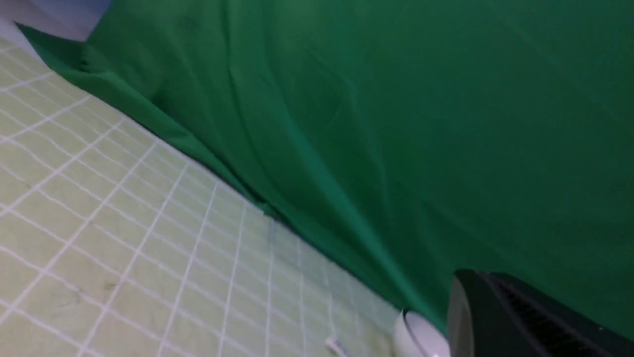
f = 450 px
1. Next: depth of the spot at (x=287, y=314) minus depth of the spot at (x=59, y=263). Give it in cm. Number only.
16.3
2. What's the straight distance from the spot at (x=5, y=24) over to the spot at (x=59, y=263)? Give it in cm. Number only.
41.7
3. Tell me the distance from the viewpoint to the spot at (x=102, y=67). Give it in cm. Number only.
59.7
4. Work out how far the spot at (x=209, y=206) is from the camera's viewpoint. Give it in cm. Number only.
55.3
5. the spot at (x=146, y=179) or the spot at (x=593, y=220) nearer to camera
spot at (x=146, y=179)
